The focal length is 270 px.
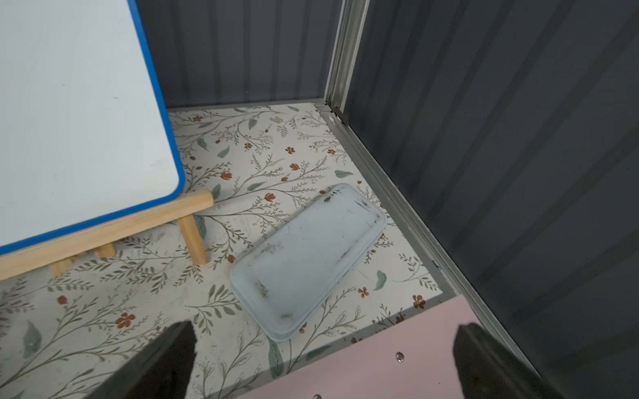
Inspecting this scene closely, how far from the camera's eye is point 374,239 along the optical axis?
35.5 centimetres

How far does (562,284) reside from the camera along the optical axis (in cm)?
31.3

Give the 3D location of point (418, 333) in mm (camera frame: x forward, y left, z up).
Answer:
(297, -106, -131)

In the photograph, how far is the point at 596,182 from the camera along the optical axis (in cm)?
26.3

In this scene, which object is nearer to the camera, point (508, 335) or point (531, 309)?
point (531, 309)

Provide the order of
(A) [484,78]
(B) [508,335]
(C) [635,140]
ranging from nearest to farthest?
(C) [635,140] → (A) [484,78] → (B) [508,335]

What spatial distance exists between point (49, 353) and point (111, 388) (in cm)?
26.7

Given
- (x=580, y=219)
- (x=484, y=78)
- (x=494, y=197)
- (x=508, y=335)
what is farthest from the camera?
(x=508, y=335)

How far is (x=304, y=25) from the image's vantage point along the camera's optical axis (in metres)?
0.505

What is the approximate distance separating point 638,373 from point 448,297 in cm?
17.5

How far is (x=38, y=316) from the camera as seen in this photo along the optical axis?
26.9cm

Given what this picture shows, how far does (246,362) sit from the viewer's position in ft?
0.895

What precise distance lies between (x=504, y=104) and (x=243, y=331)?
0.385 metres

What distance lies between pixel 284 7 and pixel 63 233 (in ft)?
1.457

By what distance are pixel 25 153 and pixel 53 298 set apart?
156mm

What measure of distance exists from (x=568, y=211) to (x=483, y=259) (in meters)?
0.132

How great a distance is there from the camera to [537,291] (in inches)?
13.38

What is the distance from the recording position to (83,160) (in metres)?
0.214

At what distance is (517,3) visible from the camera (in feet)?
0.932

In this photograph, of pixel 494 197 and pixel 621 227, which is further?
pixel 494 197

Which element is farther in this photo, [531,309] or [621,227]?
[531,309]

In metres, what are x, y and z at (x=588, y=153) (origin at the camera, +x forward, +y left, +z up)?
(0.263, -0.270, 0.044)

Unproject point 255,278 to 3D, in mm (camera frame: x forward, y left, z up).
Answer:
(293, 66, -75)
